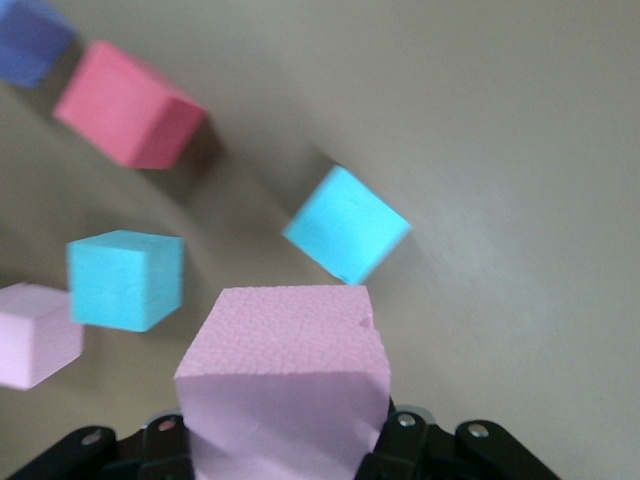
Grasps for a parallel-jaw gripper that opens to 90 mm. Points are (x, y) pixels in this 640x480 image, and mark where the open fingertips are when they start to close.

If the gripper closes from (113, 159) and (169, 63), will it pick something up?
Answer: Yes

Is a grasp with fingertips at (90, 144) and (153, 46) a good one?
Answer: Yes

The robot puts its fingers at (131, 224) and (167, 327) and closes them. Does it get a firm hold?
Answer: Yes

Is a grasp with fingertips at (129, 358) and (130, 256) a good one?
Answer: No

